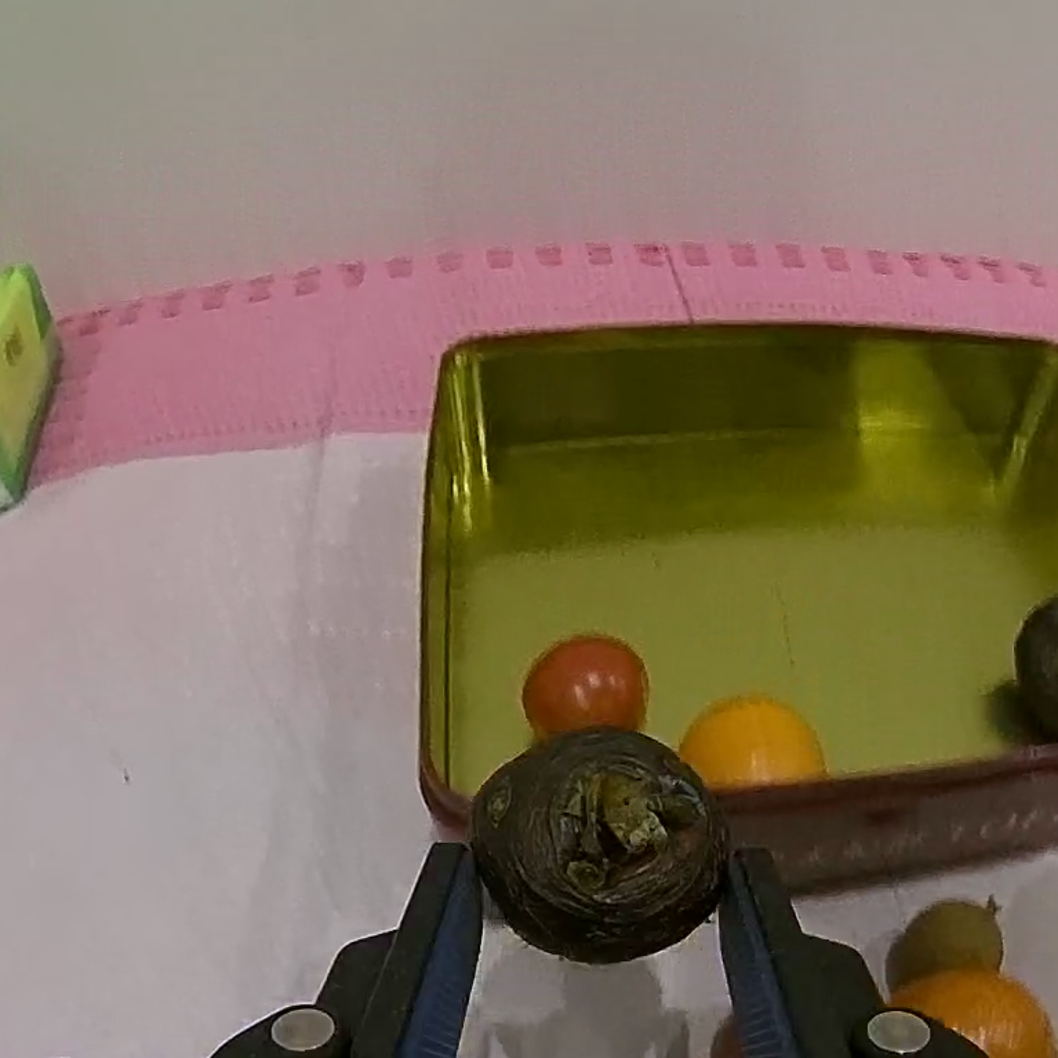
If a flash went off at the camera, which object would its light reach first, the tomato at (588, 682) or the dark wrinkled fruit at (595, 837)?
the dark wrinkled fruit
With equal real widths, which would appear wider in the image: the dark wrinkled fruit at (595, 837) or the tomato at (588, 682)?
the dark wrinkled fruit
